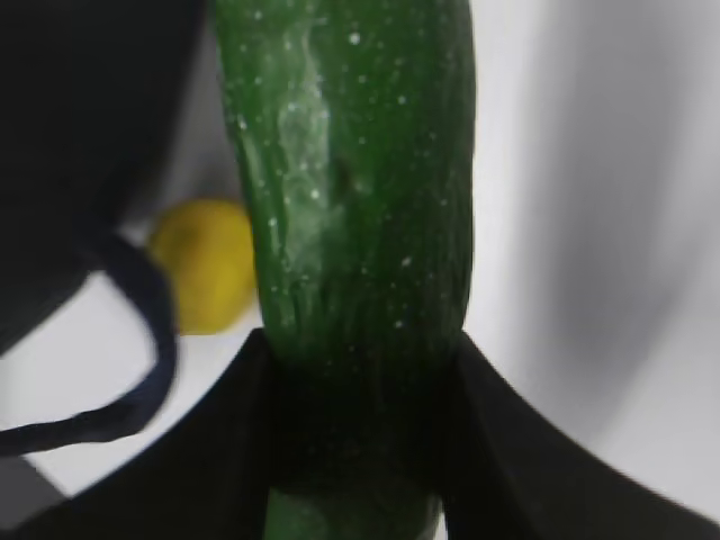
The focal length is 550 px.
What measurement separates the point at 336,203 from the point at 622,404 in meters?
0.15

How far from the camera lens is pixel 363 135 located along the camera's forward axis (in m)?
0.07

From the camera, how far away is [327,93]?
7.0 centimetres

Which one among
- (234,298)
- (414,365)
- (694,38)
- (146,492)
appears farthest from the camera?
(234,298)

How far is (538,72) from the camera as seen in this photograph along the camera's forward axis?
0.18 m

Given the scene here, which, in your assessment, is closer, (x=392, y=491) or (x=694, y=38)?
(x=392, y=491)

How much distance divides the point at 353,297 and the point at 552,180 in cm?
12.4

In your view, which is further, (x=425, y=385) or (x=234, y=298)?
(x=234, y=298)

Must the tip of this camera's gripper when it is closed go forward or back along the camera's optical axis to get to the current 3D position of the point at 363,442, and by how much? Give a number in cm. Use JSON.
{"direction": "back", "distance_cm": 3.3}

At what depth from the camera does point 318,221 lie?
75 mm

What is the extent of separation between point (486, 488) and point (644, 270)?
0.13 metres

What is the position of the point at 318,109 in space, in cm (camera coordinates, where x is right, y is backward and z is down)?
(-0.6, -7.1, -1.8)

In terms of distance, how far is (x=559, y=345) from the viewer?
192 millimetres

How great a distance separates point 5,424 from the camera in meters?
0.40

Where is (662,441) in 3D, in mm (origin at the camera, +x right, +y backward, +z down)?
(98, -182, 63)

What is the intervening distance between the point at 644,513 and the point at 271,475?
5.9cm

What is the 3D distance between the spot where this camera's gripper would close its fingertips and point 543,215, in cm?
9.6

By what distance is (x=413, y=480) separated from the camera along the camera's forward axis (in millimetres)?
94

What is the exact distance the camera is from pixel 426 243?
80 millimetres

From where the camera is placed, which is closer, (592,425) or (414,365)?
(414,365)

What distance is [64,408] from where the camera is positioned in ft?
1.17

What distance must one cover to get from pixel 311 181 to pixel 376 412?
38mm

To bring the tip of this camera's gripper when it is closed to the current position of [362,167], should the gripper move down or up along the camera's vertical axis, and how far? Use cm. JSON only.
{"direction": "up", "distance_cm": 3.6}

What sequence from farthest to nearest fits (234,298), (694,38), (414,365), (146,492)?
(234,298)
(694,38)
(414,365)
(146,492)

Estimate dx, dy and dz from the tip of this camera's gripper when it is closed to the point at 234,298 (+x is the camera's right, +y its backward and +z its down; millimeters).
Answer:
(-55, -122, -4)

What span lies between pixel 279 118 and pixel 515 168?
0.13 m

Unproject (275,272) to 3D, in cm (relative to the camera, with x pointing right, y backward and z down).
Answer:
(-1.3, -8.2, 0.3)
